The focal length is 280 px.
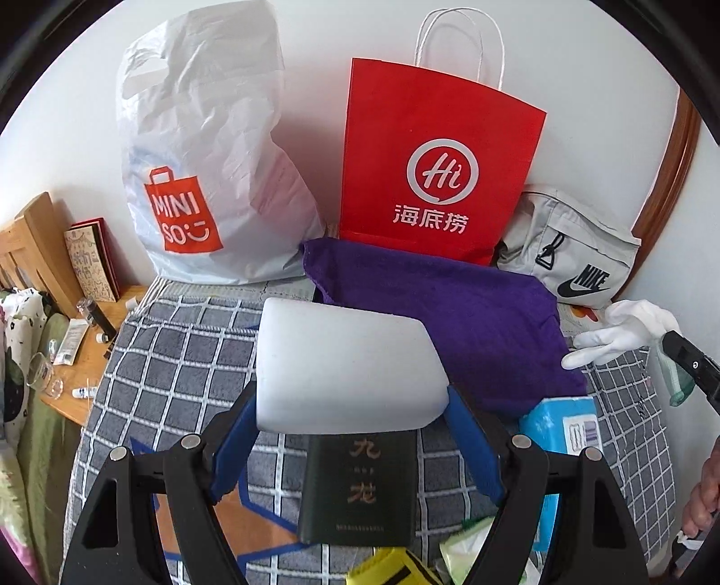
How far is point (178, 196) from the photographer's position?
20.4 centimetres

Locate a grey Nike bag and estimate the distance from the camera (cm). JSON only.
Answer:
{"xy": [572, 256], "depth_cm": 33.0}

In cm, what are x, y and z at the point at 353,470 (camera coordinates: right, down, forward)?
(-0.1, 10.6, 16.5)

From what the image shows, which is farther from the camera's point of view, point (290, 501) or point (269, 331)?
point (290, 501)

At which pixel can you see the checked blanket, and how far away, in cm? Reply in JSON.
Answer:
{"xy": [180, 351], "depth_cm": 26.7}

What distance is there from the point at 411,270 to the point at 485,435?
0.30 m

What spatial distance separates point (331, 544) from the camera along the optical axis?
13.0cm

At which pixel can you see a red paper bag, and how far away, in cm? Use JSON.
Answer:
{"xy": [432, 170], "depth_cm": 27.5}

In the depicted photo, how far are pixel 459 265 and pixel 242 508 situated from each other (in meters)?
0.38

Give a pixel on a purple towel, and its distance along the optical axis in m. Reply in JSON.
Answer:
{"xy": [450, 310], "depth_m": 0.346}

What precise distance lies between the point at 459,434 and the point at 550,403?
0.20 m

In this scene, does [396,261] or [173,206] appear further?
[396,261]

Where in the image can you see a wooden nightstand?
[89, 351]

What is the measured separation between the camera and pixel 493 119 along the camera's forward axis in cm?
21.8

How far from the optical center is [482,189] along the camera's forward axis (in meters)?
0.29

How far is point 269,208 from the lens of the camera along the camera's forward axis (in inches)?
9.84

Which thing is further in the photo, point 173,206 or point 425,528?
point 173,206

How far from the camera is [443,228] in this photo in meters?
0.34

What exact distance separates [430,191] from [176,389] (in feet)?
1.18

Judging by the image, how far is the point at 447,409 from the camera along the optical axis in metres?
0.11

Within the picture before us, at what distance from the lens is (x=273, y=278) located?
331 millimetres

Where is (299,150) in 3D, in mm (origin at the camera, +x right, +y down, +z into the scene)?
(-82, -241, 353)

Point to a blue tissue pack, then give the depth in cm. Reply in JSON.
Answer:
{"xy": [567, 423], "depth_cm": 19.5}
